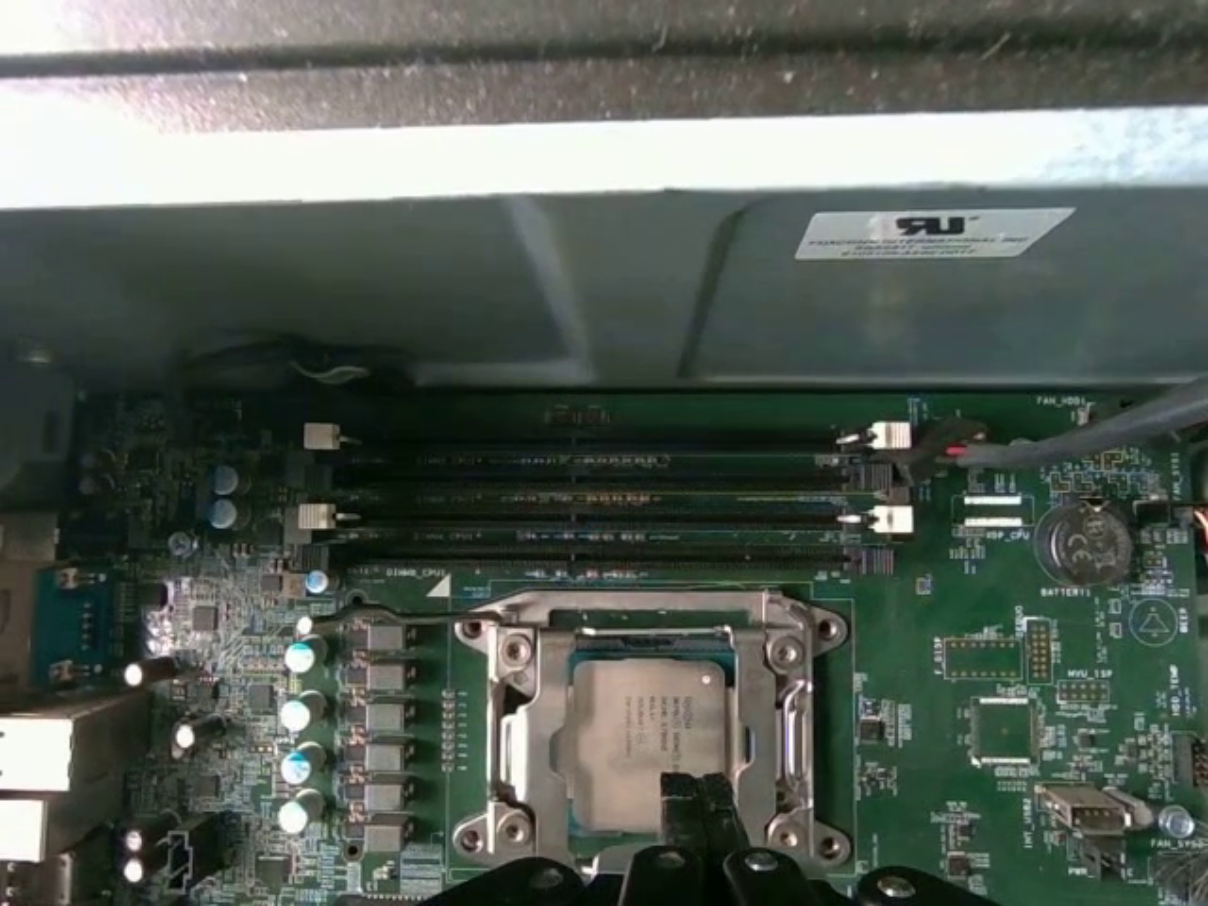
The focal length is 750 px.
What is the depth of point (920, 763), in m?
0.193
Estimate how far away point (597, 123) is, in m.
0.054
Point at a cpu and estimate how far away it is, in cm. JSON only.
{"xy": [652, 738], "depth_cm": 18.9}
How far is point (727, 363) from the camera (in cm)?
17.6
